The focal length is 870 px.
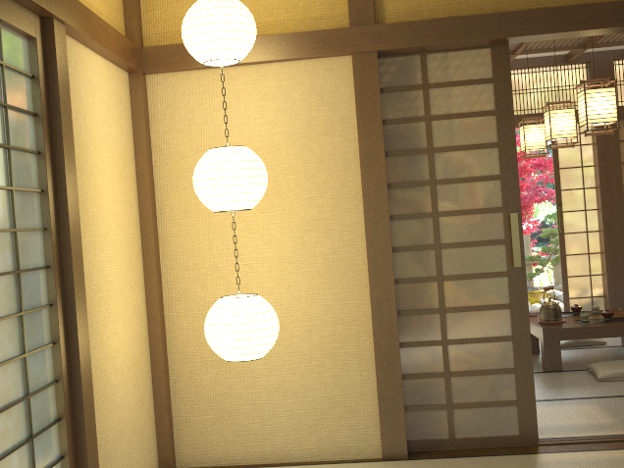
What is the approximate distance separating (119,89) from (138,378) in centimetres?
152

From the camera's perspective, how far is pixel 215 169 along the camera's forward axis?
13.2ft

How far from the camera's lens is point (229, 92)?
4.84 metres

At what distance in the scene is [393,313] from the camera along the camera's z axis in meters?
4.76

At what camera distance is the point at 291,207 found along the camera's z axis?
484 centimetres

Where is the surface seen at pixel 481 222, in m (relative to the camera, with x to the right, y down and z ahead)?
(0.94, -0.07, 4.91)

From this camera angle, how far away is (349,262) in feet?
15.8

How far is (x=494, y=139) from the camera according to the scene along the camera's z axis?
4896mm

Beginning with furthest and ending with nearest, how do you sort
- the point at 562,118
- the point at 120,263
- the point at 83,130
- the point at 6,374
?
the point at 562,118 > the point at 120,263 > the point at 83,130 > the point at 6,374

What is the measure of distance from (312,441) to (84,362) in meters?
1.73

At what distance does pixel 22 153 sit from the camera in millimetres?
3214

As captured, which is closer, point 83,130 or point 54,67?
point 54,67

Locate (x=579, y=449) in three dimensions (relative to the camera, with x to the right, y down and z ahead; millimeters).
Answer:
(1433, 1159, 4740)

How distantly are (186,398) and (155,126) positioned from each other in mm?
1549

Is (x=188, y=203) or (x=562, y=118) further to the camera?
(x=562, y=118)

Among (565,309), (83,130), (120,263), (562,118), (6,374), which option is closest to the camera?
(6,374)

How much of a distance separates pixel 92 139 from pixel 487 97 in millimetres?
2202

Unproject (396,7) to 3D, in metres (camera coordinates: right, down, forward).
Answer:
(0.46, -1.24, 4.78)

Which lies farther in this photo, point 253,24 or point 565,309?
point 565,309

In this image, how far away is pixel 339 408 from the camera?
484cm

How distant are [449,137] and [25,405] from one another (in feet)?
9.24

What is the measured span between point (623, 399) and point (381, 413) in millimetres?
1964

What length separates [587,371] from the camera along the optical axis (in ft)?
22.5
